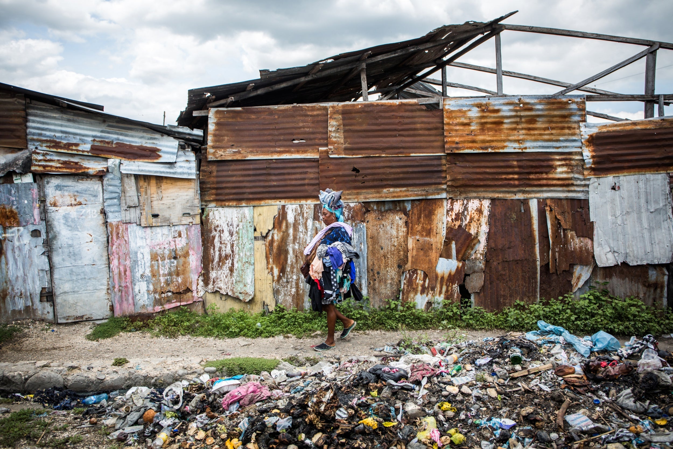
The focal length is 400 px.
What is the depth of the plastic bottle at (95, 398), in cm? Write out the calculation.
Edge pixels: (82, 402), (108, 396)
Physical size ≈ 25.7 cm
Apparent size = √((108 − 82)² + (402 − 396)²) = 27 px
Depth = focal length × physical size / apparent size = 400 × 25.7 / 27 = 380.7 cm
